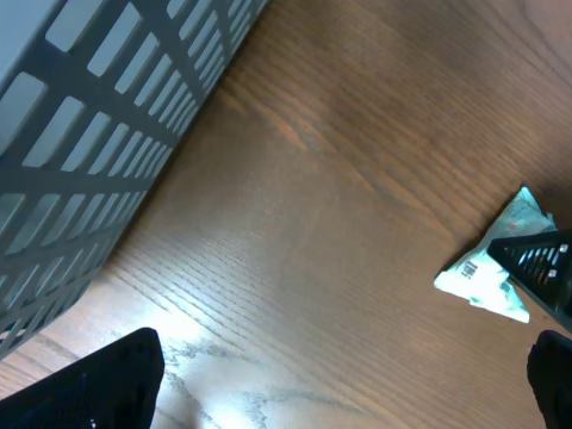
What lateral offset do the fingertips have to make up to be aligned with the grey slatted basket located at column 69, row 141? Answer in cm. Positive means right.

-10.1

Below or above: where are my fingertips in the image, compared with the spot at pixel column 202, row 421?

above

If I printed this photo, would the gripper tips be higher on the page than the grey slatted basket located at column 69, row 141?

no

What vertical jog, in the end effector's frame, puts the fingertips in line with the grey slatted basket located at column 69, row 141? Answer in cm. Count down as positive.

-3.4

